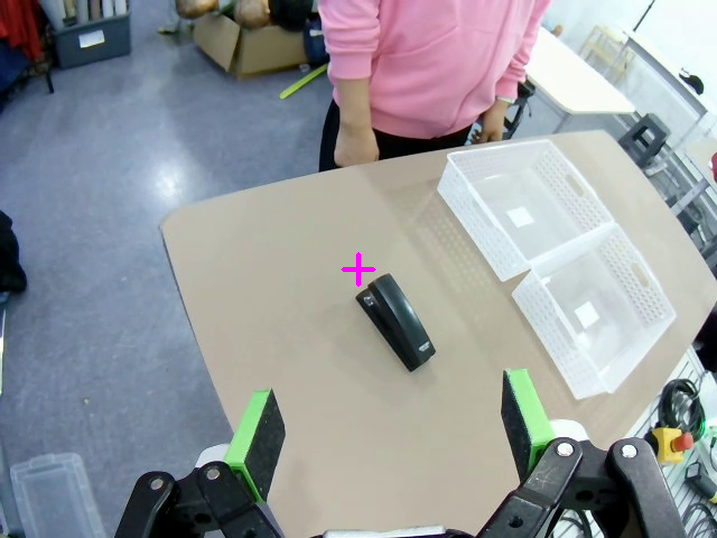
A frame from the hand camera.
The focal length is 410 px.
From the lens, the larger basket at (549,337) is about 53.9 cm away.
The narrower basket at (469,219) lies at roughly 61.4 cm from the camera.
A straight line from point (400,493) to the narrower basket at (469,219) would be 40.9 cm long.
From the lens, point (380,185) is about 63.5 cm away.
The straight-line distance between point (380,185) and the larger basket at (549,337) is 34.8 cm.
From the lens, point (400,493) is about 40.9 cm away.
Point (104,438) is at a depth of 104.7 cm.
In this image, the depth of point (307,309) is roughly 49.6 cm.
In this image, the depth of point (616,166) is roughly 92.3 cm.
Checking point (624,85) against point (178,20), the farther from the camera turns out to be point (624,85).
